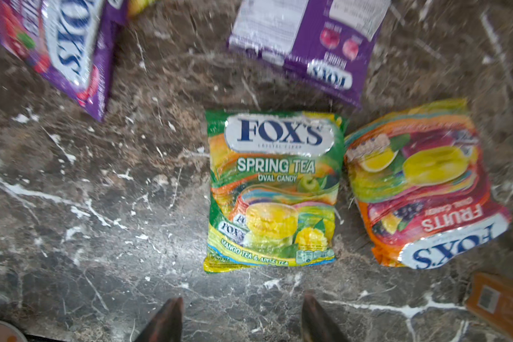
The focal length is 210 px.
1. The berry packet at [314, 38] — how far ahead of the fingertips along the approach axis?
15.3 centimetres more.
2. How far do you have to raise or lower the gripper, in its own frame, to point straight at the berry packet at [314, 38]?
Shift 11.2 centimetres up.
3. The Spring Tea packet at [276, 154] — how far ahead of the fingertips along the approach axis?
11.3 centimetres more.
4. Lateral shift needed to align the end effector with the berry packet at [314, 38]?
6.5 centimetres to the right, approximately.
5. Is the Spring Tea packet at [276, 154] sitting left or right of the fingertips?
From what I can see, right.
